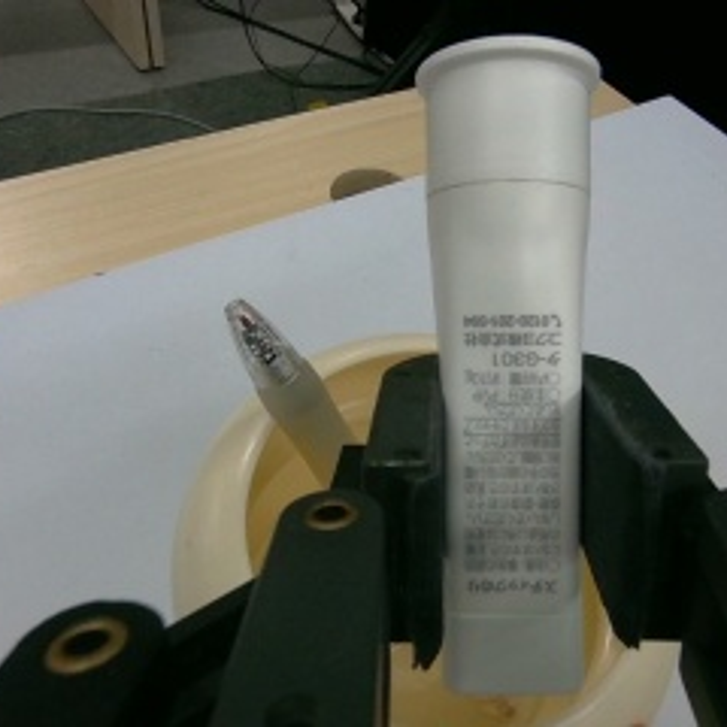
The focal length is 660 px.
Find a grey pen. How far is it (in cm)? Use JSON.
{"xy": [292, 392], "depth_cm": 12.0}
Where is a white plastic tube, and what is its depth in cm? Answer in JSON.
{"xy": [507, 83], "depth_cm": 8.6}
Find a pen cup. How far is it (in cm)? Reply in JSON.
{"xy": [252, 477], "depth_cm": 12.3}
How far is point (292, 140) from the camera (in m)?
0.382
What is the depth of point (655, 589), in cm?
7.6
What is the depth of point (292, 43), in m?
1.663
